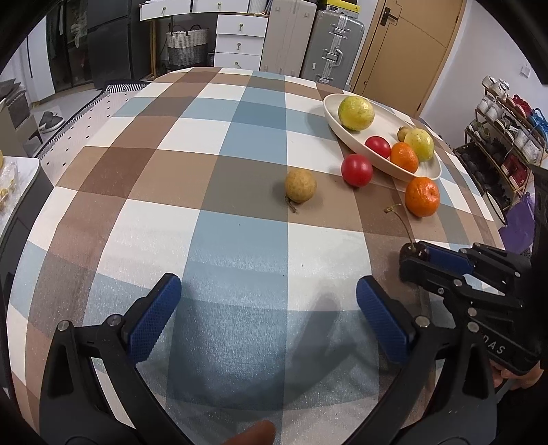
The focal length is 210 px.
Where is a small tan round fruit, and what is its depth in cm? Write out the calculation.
Pixel: (301, 184)
Edges: (300, 168), (300, 202)
Size in the image = 202 − 168 = 34 px
Physical size ≈ 2.5 cm
Distance = focal length × physical size / size in the image = 210 × 2.5 / 34 = 15.4 cm
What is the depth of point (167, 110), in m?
0.23
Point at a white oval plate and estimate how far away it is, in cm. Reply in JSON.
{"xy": [387, 124], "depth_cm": 30.1}
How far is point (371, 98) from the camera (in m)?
1.76
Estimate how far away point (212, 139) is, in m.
0.20
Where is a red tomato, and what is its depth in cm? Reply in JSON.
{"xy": [356, 169], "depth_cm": 17.4}
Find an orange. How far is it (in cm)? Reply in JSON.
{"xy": [421, 192], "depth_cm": 16.6}
